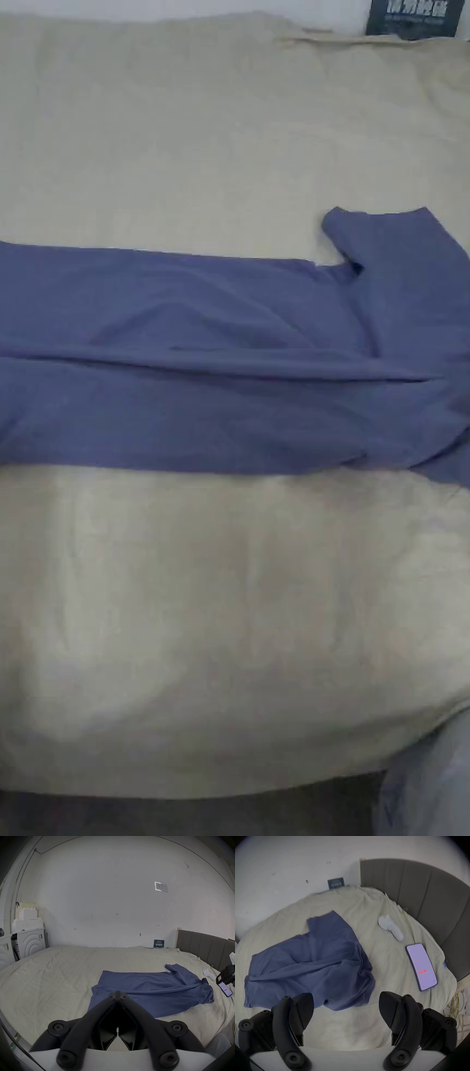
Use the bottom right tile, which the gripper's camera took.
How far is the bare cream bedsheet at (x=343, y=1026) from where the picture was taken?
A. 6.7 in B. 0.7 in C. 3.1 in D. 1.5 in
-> A
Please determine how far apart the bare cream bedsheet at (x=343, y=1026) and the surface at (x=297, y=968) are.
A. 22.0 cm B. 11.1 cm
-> A
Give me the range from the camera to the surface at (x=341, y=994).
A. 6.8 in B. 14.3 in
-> A
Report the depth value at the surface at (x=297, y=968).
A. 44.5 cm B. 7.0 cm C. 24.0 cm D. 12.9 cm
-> C
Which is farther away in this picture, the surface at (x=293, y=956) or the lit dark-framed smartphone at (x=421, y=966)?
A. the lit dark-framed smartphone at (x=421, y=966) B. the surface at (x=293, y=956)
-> B
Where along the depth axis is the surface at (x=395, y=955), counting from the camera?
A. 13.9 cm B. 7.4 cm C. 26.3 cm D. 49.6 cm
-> C
